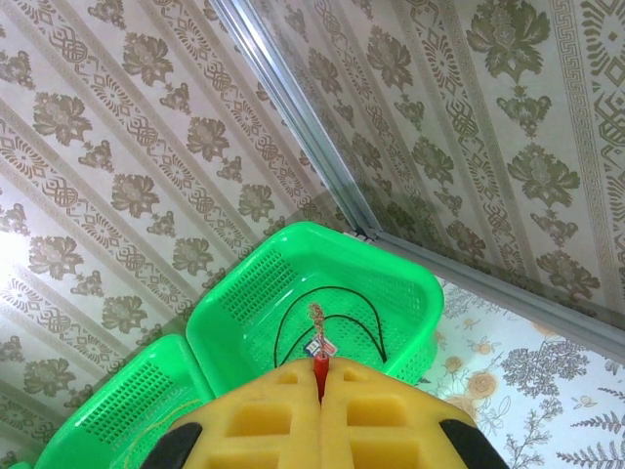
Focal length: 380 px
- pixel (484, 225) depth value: 0.47 metres
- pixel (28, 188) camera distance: 0.51 metres
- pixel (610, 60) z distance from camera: 0.24 metres
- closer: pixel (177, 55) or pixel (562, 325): Pixel (562, 325)
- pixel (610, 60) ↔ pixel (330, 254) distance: 0.42 metres
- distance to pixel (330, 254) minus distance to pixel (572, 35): 0.35 metres
